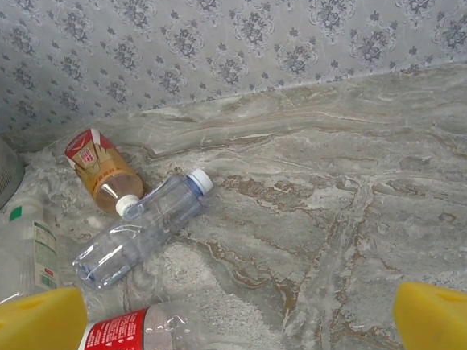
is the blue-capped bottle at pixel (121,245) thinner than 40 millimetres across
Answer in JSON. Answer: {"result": false}
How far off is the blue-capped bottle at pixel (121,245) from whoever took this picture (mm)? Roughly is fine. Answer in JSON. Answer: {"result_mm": 349}
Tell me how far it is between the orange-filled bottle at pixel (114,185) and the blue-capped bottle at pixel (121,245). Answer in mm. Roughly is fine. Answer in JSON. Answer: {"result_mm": 88}
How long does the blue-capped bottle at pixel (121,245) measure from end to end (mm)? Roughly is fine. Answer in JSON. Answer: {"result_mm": 180}
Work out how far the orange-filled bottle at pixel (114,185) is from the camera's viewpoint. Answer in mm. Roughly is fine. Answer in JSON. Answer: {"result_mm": 400}
